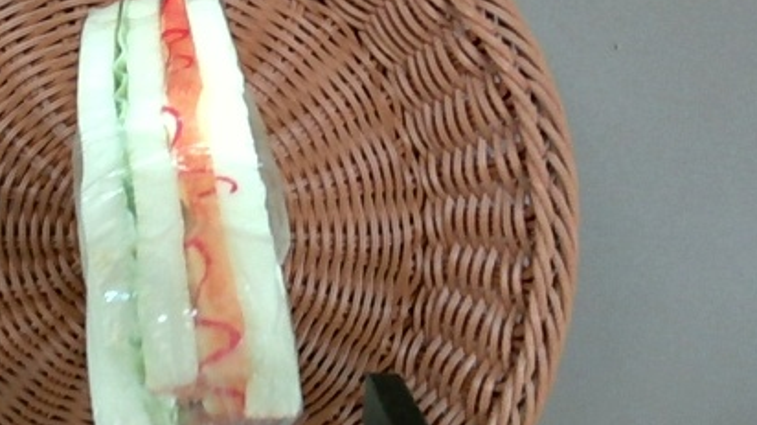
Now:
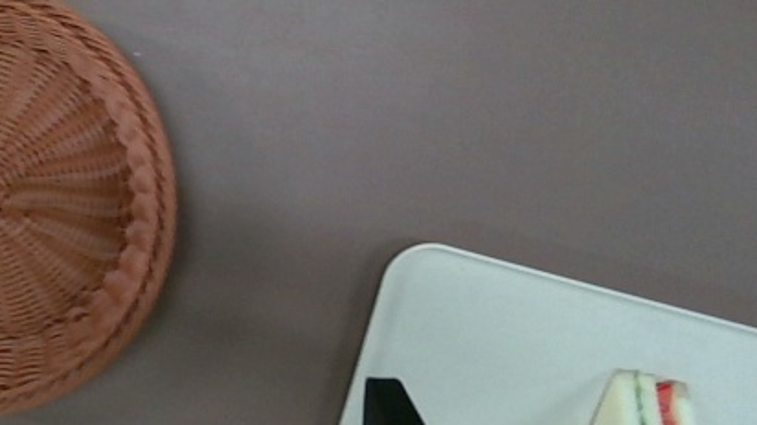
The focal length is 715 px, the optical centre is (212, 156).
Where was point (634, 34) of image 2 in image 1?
out of view
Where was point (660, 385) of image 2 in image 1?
out of view
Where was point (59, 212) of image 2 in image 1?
hidden
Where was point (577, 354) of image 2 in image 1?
out of view
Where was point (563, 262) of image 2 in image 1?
out of view
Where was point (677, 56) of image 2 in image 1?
out of view
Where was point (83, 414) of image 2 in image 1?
out of view
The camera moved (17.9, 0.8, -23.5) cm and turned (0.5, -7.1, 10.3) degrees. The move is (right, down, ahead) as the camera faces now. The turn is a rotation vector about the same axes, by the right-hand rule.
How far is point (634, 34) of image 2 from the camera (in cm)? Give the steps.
Match in image 1: out of view, so can't triangulate
Depth ≈ 48.1 cm
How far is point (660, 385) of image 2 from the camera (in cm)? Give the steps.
Match in image 1: out of view, so can't triangulate
Depth ≈ 49.4 cm
